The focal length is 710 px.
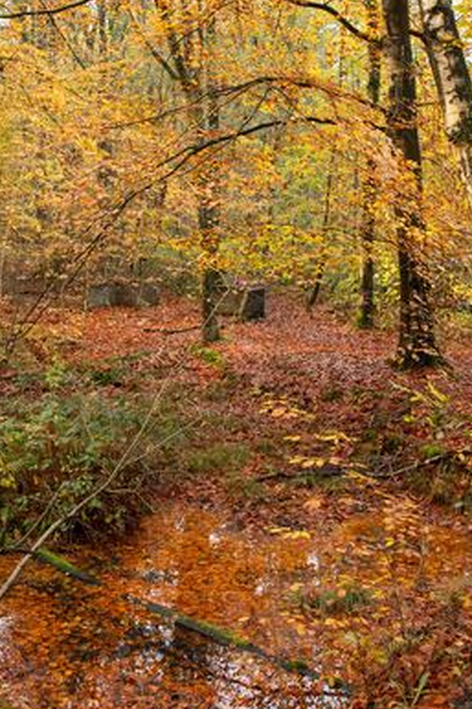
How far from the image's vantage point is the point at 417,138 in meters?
10.4

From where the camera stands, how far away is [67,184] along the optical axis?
1328 cm

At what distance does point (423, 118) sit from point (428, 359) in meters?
3.68

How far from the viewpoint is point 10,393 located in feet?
33.4

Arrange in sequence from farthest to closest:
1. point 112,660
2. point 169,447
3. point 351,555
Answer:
point 169,447, point 351,555, point 112,660

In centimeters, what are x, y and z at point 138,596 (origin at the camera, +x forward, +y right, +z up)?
(721, -95, -228)

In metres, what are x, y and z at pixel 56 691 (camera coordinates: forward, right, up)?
(5.80, -1.39, -2.54)

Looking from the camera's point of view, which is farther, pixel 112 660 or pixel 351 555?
pixel 351 555

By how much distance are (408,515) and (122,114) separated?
34.6 feet

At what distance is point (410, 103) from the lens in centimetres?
998

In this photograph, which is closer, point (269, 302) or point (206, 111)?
point (206, 111)

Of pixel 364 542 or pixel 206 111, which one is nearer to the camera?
pixel 364 542

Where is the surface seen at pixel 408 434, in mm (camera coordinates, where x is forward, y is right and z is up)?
(9608, 2194, -979)

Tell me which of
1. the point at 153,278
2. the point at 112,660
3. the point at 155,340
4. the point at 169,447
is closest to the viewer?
the point at 112,660

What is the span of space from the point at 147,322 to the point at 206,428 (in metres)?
7.37

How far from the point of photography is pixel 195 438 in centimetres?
1038

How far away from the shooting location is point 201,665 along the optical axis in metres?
6.13

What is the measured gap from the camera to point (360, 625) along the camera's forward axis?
6.24m

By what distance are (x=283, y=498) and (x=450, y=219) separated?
14.2ft

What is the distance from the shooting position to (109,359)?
502 inches

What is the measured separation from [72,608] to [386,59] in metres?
8.23

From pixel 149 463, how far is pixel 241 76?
24.9ft

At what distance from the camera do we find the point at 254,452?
10159 mm
